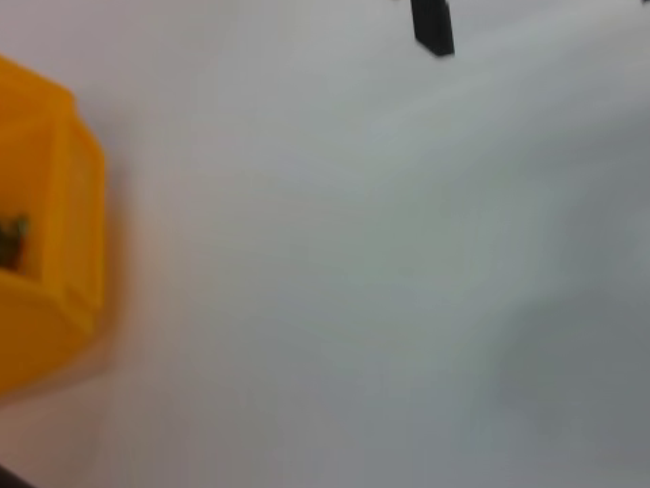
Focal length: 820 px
<question>Tell me the distance from the viewpoint to the point at (153,258). I need it in cm. Format: JSON</question>
<answer>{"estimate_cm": 40.5}</answer>
<question>Need depth of the point at (392,484) from the camera. I need it in cm. Format: JSON</question>
<answer>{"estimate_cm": 29.7}</answer>
<question>Range to the point at (41,274)? I need it in cm. Format: JSON</question>
<answer>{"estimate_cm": 34.4}</answer>
<question>Which sits further from the lens, the point at (117,350) or the point at (614,239)? Format: JSON</question>
<answer>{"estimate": "point at (117,350)"}</answer>
<question>What's the straight distance from the point at (117,350) over to the point at (153,258)? I need it in cm. Format: JSON</question>
<answer>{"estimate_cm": 5.1}</answer>
<question>Which is nearer in depth, the point at (61,389) or the point at (222,155)? Format: JSON</question>
<answer>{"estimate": "point at (61,389)"}</answer>
